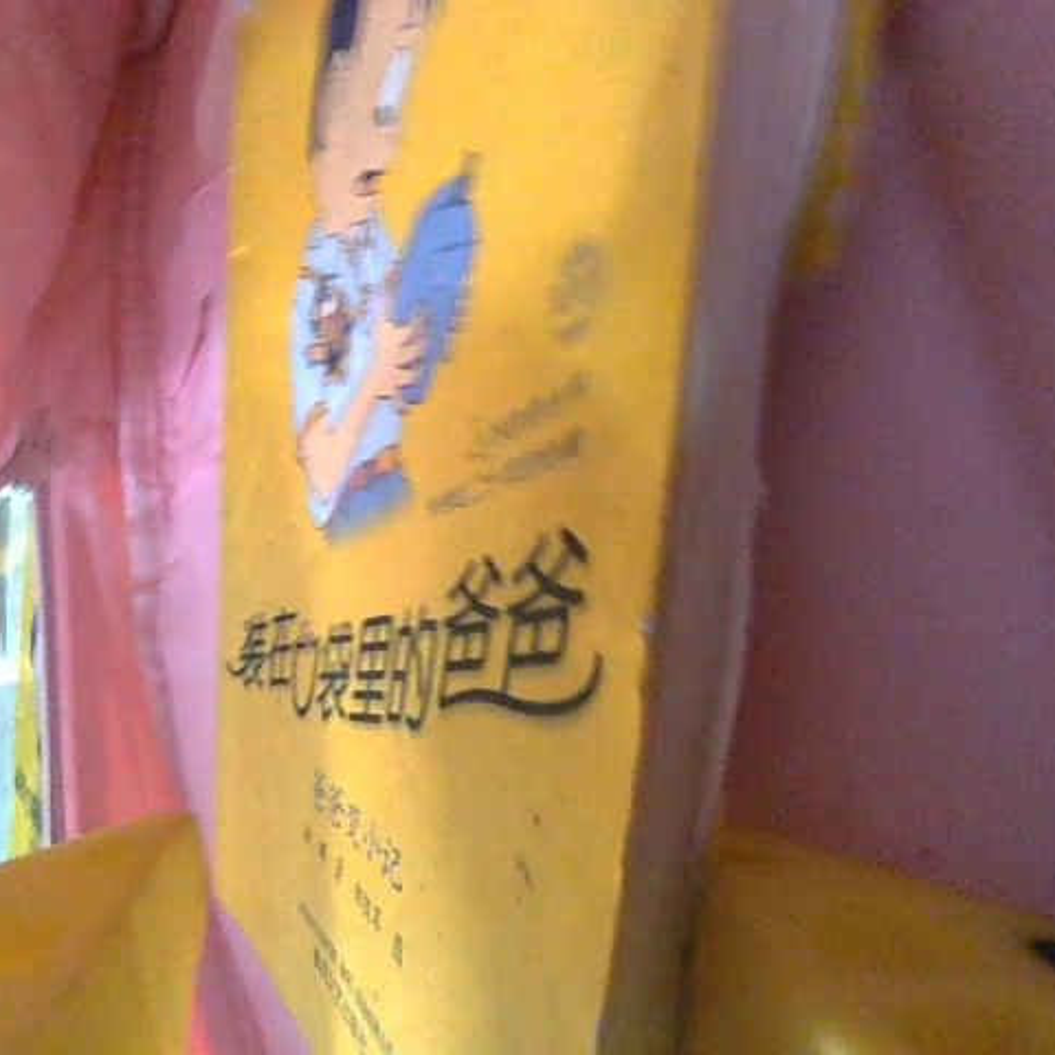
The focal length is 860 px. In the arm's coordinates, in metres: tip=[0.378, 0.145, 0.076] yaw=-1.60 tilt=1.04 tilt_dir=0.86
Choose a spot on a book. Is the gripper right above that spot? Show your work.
Book: at (469, 440)
Where the gripper would land: (418, 855)
Error right in the image ≈ 0.009 m
Error up in the image ≈ 0.044 m
Image right, in the arm's axes = (cos(yaw), sin(yaw)) = (cos(-1.60), sin(-1.60)) = (-0.029, -1.000)
Image up, in the arm's axes = (-sin(yaw), cos(yaw)) = (1.000, -0.029)
Move = error right × image right + error up × image up = 0.009 × (-0.029, -1.000) + 0.044 × (1.000, -0.029) = (0.044, -0.010) m
Target = tip + move = (0.378, 0.145) + (0.044, -0.010) = (0.422, 0.135) m
Distance to move = √(0.044² + (-0.010)²) = 0.045 m
Lined up (within 0.02 m)? 0.045 ≥ 0.02, so no
